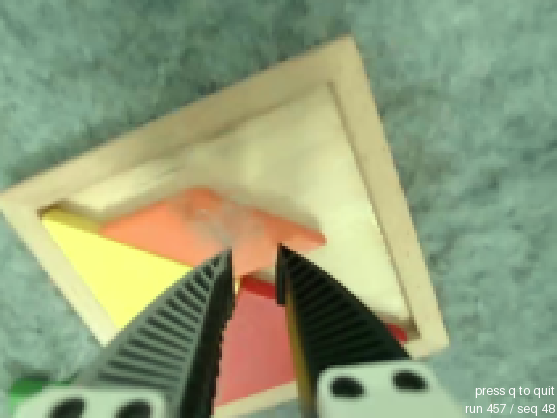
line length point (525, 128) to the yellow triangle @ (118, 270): 0.149 metres
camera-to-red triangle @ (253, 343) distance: 0.159 metres
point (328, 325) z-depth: 0.092 metres
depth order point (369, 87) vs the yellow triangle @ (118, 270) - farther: the yellow triangle @ (118, 270)
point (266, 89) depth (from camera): 0.121 metres
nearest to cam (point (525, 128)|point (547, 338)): point (525, 128)
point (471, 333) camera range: 0.165 metres
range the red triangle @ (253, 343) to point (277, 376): 0.021 metres
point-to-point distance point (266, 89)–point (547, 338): 0.159 metres
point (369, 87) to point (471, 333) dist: 0.114 metres
